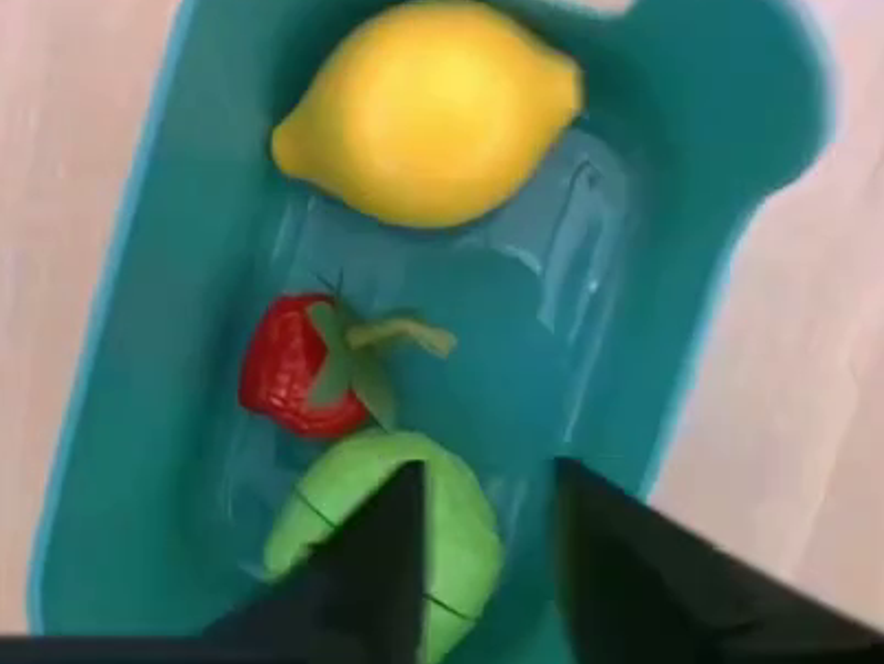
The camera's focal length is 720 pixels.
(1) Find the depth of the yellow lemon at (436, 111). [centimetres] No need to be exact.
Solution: 12 cm
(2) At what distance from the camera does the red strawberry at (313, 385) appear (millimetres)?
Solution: 148 mm
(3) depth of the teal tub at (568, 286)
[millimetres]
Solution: 169 mm
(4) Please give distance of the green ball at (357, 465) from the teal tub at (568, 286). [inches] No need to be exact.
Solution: 3 in
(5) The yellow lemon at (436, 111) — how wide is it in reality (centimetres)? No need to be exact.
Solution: 4 cm
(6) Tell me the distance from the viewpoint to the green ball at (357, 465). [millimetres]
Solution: 137 mm
